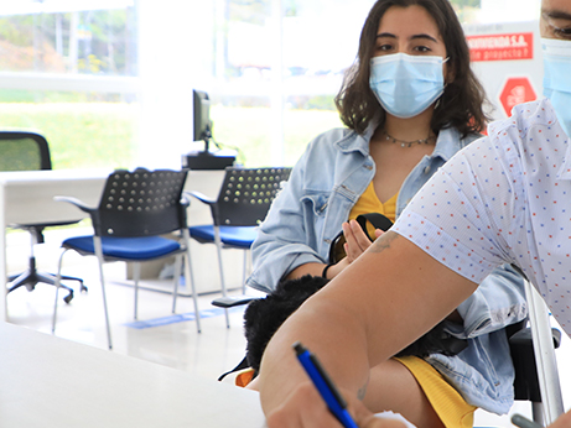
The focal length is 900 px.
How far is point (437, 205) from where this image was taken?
1.10 meters

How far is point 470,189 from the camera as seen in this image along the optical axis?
111cm

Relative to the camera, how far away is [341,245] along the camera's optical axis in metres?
2.10

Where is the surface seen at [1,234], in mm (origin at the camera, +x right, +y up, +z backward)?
(-1386, -101, -4717)

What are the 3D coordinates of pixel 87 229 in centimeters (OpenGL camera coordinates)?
(-151, -12, -726)

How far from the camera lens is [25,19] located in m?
7.70

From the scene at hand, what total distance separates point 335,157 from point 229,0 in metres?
6.51

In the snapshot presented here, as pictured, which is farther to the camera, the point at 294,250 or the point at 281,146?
the point at 281,146

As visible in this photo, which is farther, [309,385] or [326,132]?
[326,132]

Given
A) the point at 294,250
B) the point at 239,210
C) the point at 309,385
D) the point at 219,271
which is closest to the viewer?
the point at 309,385

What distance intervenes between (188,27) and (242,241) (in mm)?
4360

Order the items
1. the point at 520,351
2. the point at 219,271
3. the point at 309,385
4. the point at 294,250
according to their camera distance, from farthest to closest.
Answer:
1. the point at 219,271
2. the point at 294,250
3. the point at 520,351
4. the point at 309,385

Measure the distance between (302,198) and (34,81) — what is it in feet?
19.5

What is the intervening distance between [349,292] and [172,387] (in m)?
0.22

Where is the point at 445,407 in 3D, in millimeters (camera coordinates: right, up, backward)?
(293, -357, -1629)

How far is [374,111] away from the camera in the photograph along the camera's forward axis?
2.34m

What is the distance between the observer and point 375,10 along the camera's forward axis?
240 centimetres

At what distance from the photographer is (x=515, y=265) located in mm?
1175

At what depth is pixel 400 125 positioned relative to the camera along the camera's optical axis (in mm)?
2355

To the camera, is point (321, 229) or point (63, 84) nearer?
point (321, 229)

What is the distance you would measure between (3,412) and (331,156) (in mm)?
1370

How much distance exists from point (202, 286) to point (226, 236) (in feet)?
3.93

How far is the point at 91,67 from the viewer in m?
8.18
